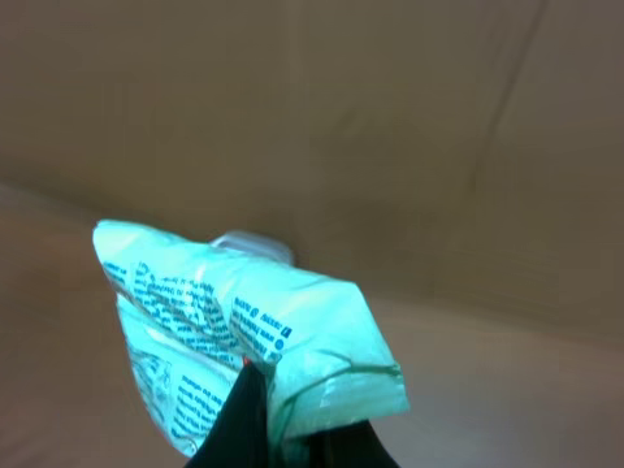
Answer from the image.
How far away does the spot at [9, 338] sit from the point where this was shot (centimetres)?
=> about 47.4 centimeters
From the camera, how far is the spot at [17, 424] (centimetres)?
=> about 41.7 centimeters
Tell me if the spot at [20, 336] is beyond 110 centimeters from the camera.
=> no
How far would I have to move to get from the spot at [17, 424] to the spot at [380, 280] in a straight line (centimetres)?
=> about 40.5 centimeters
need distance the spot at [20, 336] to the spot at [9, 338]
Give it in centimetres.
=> about 1.2 centimeters
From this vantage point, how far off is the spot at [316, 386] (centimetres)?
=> about 7.5 centimeters
